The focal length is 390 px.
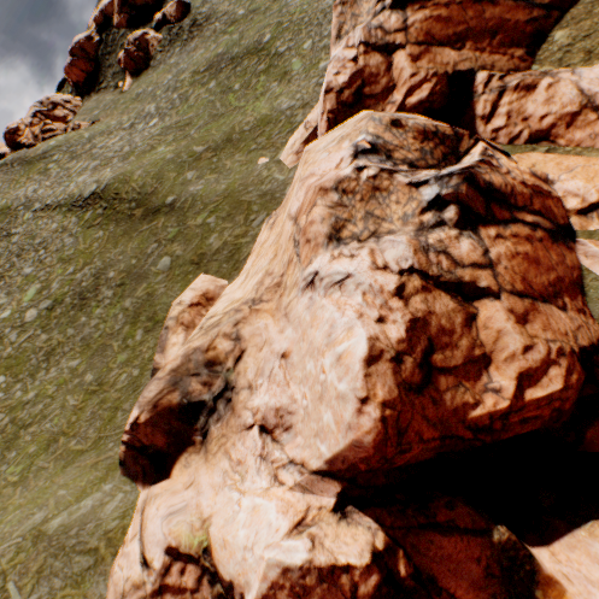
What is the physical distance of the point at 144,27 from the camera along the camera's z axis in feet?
192

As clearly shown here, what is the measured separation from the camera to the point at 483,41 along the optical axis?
804 inches

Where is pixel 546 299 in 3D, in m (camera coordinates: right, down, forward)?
(7.82, 0.02, 11.91)

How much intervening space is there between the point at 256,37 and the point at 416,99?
94.4 feet

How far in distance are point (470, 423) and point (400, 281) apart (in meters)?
4.53

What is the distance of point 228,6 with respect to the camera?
49.9m

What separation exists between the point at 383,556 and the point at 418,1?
25515 mm

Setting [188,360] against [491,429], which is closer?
[491,429]

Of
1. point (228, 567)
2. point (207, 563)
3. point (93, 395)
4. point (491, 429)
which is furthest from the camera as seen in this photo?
point (93, 395)

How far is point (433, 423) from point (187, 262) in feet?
69.6

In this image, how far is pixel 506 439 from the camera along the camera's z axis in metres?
11.9

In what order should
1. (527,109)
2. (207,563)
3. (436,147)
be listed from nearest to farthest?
(207,563)
(436,147)
(527,109)

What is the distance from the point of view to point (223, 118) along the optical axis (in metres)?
36.0

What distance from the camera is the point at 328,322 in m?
11.9

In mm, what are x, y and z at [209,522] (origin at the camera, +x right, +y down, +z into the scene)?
(-3175, 7910, 13469)

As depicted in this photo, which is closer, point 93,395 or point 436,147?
point 436,147

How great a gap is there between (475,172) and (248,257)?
47.9 ft

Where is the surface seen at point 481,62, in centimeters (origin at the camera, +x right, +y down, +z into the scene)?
(942, -1220, 2003)

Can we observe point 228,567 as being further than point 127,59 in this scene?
No

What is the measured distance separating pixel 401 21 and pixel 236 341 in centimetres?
1890

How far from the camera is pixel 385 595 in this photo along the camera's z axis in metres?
9.47

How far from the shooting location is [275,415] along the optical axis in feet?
46.4

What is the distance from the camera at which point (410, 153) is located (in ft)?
50.0
